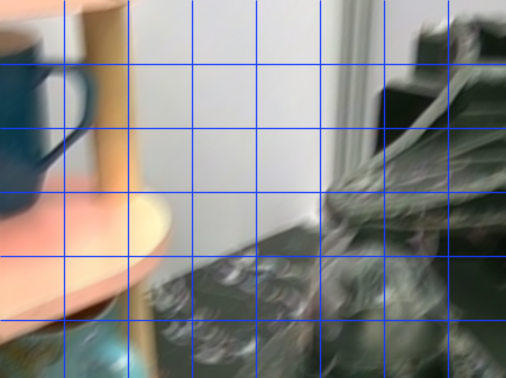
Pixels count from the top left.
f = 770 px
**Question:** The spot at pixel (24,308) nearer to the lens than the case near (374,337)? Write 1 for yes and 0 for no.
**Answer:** 0

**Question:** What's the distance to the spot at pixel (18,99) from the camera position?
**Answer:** about 50.5 cm

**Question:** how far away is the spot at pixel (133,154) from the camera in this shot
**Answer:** about 55.8 cm

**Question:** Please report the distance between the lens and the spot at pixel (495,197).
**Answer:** about 15.5 cm

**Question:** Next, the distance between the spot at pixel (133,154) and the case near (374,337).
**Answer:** about 45.5 cm

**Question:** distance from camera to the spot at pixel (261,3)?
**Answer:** about 83.5 cm

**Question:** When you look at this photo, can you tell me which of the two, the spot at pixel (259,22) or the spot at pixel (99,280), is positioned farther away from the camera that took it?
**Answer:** the spot at pixel (259,22)

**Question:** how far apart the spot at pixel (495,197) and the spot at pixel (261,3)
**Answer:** about 70.8 cm

